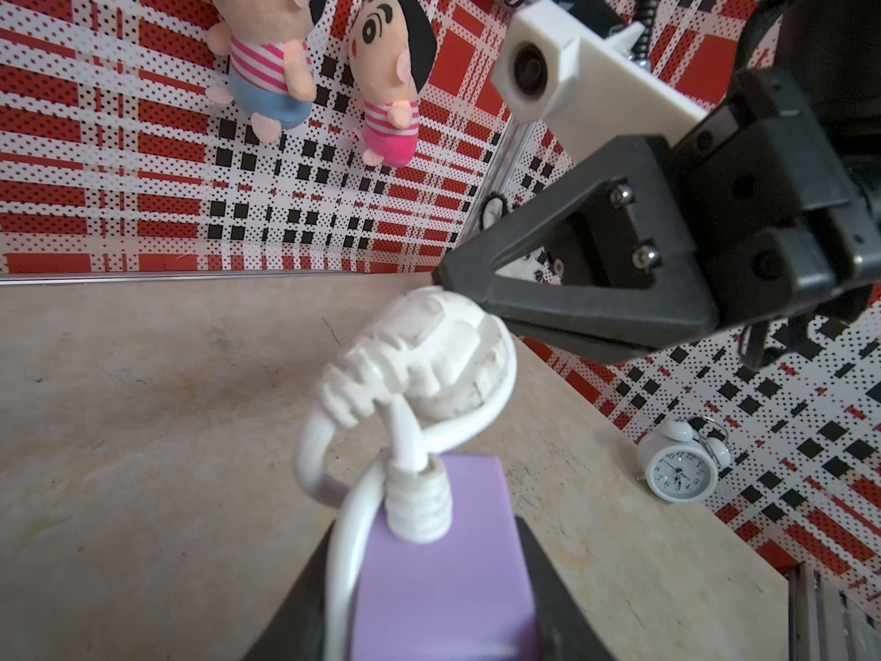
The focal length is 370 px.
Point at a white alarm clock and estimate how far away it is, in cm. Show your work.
Position in the image: (681, 458)
Endpoints: (657, 494), (699, 433)
Apparent size = √((699 - 657)² + (494 - 433)²) = 74 px
Actual size ≈ 9.3 cm
Depth = focal length · actual size / apparent size = 370 · 9.3 / 74 = 46.5 cm
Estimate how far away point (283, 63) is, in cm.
35.3
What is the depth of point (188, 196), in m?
0.481
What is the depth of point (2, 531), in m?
0.231
